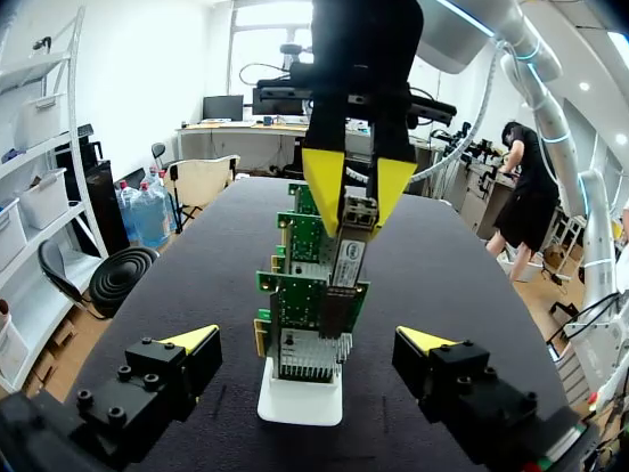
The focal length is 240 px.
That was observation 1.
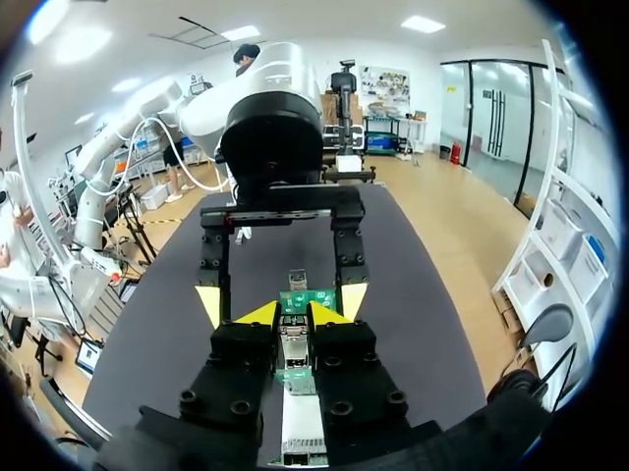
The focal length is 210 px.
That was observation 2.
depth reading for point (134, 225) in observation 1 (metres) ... 1.474
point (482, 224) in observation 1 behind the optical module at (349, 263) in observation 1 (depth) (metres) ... 1.525
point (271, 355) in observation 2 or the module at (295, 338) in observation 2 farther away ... module at (295, 338) in observation 2
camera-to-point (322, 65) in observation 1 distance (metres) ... 0.139
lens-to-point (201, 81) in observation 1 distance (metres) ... 2.532
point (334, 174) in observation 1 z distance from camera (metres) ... 0.131
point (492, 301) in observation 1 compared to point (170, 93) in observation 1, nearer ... point (492, 301) in observation 1
